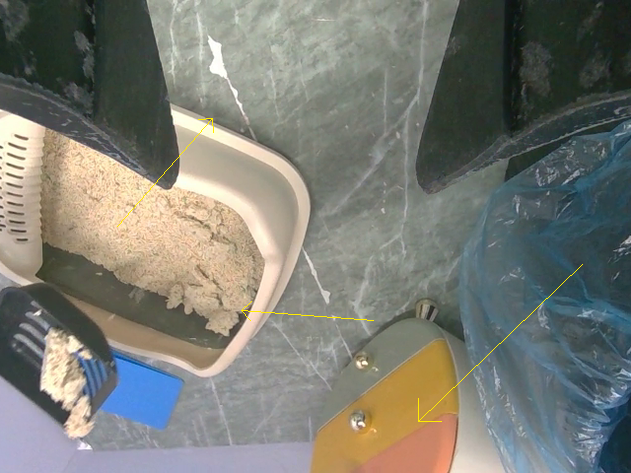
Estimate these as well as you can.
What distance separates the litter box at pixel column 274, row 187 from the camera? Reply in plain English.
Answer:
15 inches.
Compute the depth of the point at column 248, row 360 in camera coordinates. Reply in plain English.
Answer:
24 inches, roughly.
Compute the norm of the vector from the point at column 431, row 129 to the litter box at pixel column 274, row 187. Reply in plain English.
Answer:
I get 10 inches.
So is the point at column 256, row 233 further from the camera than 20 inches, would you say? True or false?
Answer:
false
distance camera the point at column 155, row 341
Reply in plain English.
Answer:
The point at column 155, row 341 sits about 19 inches away.
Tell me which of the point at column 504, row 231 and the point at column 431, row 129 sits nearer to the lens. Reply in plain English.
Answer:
That's the point at column 431, row 129.
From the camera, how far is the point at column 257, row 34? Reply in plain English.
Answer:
It's 15 inches away.
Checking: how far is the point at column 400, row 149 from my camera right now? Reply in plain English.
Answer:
17 inches, roughly.
